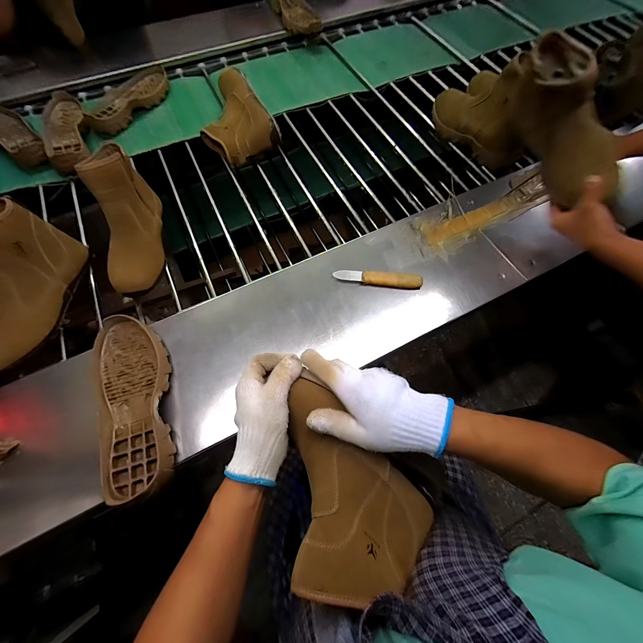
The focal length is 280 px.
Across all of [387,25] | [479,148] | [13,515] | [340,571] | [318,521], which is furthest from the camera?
[387,25]

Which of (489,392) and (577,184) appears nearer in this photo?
(577,184)

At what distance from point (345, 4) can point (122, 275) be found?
1262 millimetres

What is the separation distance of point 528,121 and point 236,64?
34.14 inches

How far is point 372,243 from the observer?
56.0 cm

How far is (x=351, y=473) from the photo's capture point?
318 millimetres

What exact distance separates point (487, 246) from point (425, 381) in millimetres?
733

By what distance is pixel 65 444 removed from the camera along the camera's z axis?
54.2cm

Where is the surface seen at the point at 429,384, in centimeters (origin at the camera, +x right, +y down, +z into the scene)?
(45.1, 26.3, 116.2)

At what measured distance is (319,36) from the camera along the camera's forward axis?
0.933m

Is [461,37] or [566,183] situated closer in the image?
[566,183]

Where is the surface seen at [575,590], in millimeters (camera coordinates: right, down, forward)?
(190, 202, 208)

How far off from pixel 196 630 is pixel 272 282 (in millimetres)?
433

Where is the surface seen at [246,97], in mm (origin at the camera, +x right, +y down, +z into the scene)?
(-181, -539, 669)

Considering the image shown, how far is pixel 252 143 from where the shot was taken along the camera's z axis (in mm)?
673

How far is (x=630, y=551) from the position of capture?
0.233 metres

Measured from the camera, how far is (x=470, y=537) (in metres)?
0.322

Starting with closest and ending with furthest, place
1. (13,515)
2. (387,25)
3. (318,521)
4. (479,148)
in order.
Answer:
(318,521) < (13,515) < (479,148) < (387,25)

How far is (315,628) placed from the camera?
0.872 ft

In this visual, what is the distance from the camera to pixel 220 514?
0.932 ft

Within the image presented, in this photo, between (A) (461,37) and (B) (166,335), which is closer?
(B) (166,335)

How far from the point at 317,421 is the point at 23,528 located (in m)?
0.522

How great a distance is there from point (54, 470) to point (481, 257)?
0.902 metres
